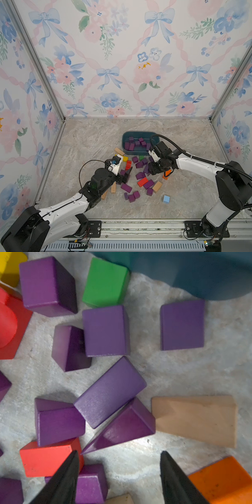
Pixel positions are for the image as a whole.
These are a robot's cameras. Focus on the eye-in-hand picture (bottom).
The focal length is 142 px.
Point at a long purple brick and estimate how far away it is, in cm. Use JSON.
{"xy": [109, 391], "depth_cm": 11.5}
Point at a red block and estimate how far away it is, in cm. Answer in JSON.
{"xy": [45, 459], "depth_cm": 13.8}
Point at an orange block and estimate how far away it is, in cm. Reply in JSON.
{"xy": [224, 480], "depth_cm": 10.8}
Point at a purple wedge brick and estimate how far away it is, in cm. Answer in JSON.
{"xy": [122, 426], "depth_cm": 11.2}
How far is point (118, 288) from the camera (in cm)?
10.7
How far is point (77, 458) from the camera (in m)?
0.087
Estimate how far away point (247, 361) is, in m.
0.107
